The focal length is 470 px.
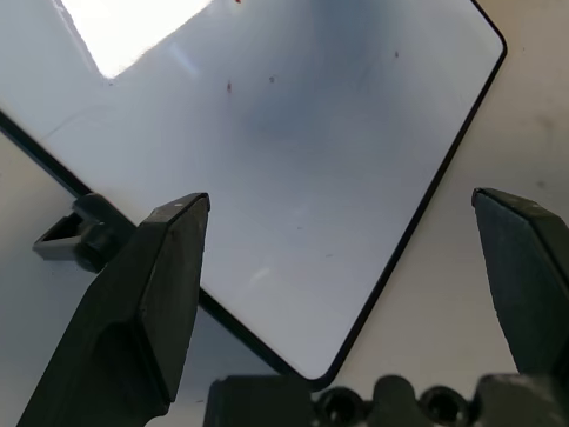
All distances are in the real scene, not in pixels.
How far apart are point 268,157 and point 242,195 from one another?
1.4cm

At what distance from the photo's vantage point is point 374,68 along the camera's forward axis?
15.0 cm

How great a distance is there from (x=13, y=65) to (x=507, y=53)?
7.56 inches

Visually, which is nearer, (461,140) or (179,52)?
(179,52)

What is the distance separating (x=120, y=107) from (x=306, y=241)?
5.7 cm

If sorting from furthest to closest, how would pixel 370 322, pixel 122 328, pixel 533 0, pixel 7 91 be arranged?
pixel 533 0 > pixel 370 322 > pixel 7 91 > pixel 122 328

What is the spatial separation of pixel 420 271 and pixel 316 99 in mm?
62

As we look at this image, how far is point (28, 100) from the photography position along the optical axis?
0.099m

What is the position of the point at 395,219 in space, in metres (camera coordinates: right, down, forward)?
(0.035, 0.002, 0.143)

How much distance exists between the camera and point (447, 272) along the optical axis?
14.5 centimetres

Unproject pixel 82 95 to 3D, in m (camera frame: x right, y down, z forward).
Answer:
(-0.045, -0.026, 0.105)

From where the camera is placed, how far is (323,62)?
14.0 cm

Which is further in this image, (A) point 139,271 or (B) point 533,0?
(B) point 533,0

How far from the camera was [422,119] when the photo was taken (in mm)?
158

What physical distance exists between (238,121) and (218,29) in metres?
0.026

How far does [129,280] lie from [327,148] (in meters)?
0.079

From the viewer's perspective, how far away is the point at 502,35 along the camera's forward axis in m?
0.198

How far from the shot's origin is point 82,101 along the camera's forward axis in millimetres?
105

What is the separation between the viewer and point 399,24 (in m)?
0.161

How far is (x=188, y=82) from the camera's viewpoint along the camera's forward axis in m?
0.118

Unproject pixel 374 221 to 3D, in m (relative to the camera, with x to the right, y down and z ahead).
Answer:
(0.027, 0.002, 0.138)

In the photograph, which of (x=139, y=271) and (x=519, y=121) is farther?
(x=519, y=121)

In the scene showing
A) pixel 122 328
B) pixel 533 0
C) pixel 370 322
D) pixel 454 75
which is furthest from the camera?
pixel 533 0
